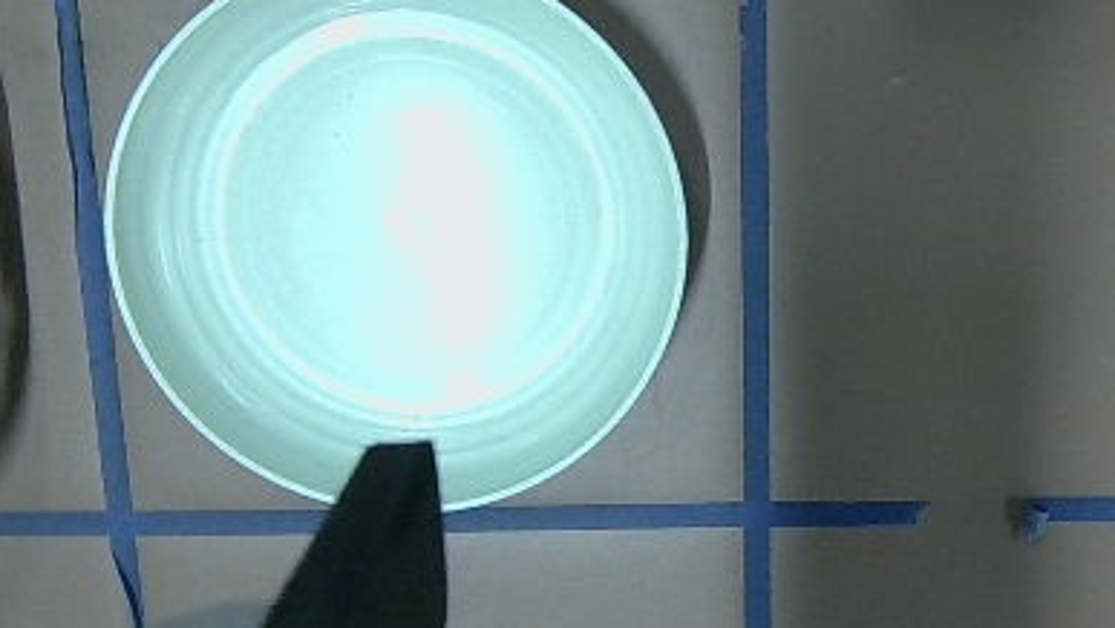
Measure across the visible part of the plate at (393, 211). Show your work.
True size: about 19.7 cm
Edges: (108, 205), (686, 245)
Size in pixels = sqrt((686 - 108)^2 + (245 - 205)^2) = 579 px
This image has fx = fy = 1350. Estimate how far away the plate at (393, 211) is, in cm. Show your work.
Depth = focal length * true size / size in pixels = 1350 * 19.7 / 579 = 45.9 cm
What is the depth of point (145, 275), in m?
0.466
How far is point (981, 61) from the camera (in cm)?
47.1
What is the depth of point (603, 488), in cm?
50.2
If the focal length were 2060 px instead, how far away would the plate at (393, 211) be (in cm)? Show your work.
Depth = focal length * true size / size in pixels = 2060 * 19.7 / 579 = 70.1 cm
